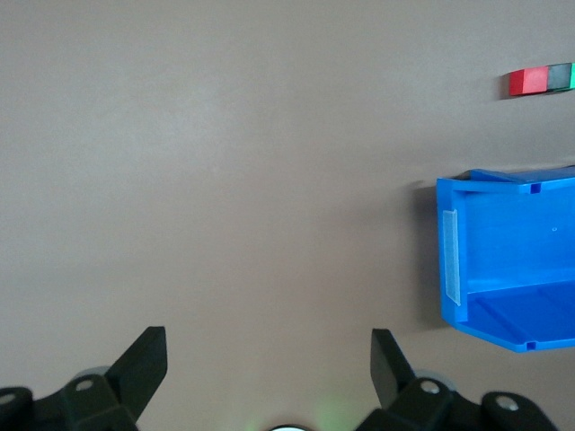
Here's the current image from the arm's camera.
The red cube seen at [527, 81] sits 0.514m from the camera.
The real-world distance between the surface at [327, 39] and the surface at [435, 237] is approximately 0.370m.
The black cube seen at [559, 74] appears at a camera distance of 0.511m.
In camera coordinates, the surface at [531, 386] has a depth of 0.659m.
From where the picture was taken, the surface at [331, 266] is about 0.615m away.
